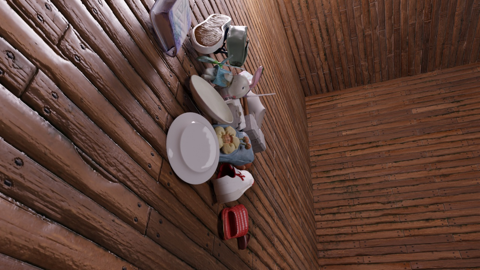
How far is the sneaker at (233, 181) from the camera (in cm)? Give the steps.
Opposite edges: (212, 182), (254, 182)
True span across the line of sight ≈ 13.6 cm
Apparent span = 254 − 212 = 42 px
Focal length ≈ 340 px
Depth = focal length × true span ÷ apparent span = 340 × 13.6 ÷ 42 = 110.1 cm
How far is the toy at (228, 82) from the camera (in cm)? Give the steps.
Opposite edges: (201, 75), (260, 77)
True span across the line of sight ≈ 19.4 cm
Apparent span = √((260 − 201)² + (77 − 75)²) = 59 px
Depth = focal length × true span ÷ apparent span = 340 × 19.4 ÷ 59 = 111.8 cm
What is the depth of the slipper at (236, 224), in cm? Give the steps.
Opposite edges: (236, 205), (236, 237)
True span across the line of sight ≈ 10.9 cm
Apparent span = 237 − 205 = 32 px
Depth = focal length × true span ÷ apparent span = 340 × 10.9 ÷ 32 = 115.8 cm
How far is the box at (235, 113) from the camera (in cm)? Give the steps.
Opposite edges: (234, 99), (238, 130)
True span across the line of sight ≈ 10.5 cm
Apparent span = √((238 − 234)² + (130 − 99)²) = 31 px
Depth = focal length × true span ÷ apparent span = 340 × 10.5 ÷ 31 = 115.2 cm
